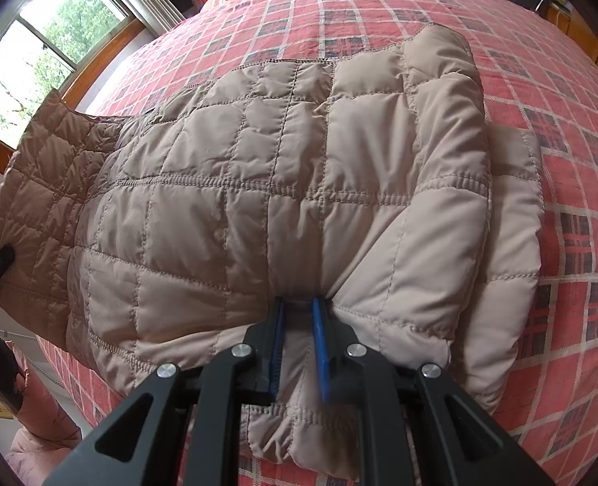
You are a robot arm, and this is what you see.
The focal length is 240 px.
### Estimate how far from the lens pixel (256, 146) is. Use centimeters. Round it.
About 13 centimeters from the camera.

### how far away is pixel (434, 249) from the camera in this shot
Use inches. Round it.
Pixel (434, 249) sits about 3 inches away.

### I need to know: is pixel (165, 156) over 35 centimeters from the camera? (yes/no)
no

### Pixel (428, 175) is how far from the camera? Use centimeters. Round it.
Its depth is about 10 centimeters.

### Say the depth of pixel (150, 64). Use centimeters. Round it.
Close to 39 centimeters.

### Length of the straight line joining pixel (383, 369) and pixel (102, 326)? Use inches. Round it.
I'd say 7 inches.

